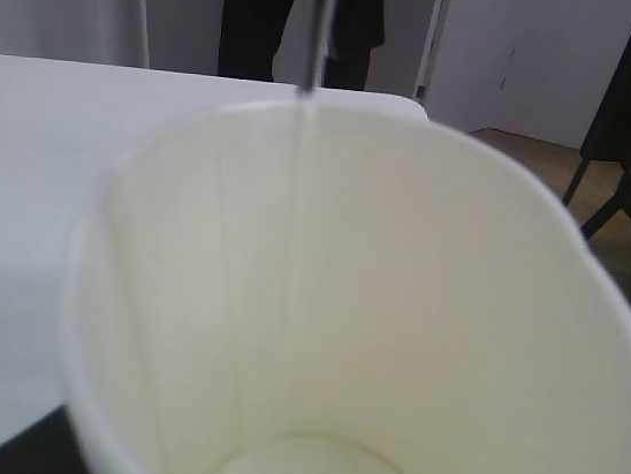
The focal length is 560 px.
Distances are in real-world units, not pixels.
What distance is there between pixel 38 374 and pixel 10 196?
14.8cm

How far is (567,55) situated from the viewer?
2.00m

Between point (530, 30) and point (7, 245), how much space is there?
208.1cm

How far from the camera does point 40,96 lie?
45.7 cm

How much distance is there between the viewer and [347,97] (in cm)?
53.3

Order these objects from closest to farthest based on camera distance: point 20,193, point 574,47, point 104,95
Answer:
point 20,193 < point 104,95 < point 574,47

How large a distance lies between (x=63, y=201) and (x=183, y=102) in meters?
0.17

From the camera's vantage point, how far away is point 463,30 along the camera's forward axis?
198.7cm

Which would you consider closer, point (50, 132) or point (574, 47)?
point (50, 132)

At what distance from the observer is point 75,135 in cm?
41.3

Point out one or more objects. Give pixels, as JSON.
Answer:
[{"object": "water", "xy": [301, 186]}]

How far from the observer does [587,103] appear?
6.700 ft

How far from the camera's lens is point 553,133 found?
7.063 ft

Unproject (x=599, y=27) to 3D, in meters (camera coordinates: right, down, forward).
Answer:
(0.949, -0.703, 1.908)

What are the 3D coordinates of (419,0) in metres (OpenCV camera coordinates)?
(0.350, -0.793, 1.888)

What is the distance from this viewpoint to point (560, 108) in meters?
2.10

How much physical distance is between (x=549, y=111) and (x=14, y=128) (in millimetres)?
2064

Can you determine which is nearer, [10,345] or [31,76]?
[10,345]
